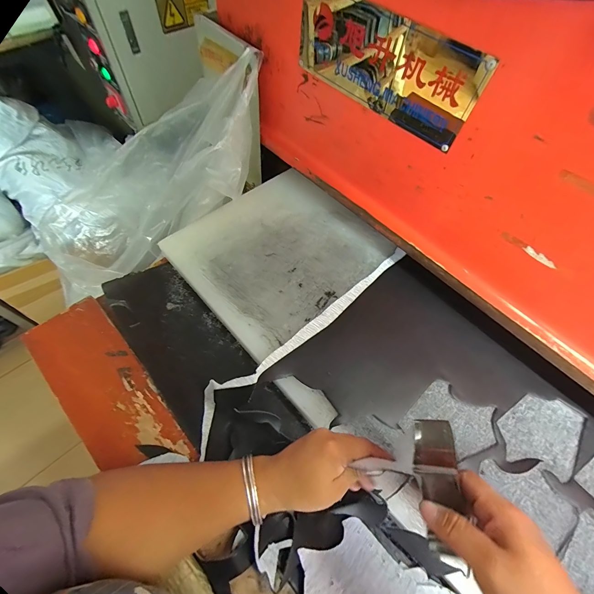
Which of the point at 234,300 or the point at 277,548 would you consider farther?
the point at 234,300

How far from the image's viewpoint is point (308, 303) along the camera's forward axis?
0.499 m

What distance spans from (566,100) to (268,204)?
446 millimetres

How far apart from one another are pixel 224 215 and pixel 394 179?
318 millimetres

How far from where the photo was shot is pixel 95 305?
0.469 m

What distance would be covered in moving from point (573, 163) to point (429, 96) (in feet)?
0.568

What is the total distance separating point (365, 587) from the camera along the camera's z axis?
1.133ft

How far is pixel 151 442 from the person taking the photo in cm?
39.3

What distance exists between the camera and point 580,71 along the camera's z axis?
260 millimetres

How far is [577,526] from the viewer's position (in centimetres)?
37.2

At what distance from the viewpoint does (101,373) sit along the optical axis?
0.429 meters

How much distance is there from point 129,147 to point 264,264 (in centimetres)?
35.5

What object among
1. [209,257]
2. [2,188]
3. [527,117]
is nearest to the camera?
[527,117]

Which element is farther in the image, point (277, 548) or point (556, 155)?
point (277, 548)

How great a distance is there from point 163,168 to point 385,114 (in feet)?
1.442

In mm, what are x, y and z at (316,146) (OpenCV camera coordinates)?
(37, -278, 543)

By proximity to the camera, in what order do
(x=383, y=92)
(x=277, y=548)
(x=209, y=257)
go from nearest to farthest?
(x=277, y=548) → (x=383, y=92) → (x=209, y=257)

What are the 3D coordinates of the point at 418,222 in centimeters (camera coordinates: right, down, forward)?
(19.4, -11.9, 46.9)

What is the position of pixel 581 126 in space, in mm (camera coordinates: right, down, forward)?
(272, -163, 281)

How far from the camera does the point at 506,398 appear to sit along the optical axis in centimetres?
44.2

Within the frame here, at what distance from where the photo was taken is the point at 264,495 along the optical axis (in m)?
0.291

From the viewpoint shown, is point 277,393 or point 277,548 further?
point 277,393

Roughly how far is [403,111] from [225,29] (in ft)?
1.251
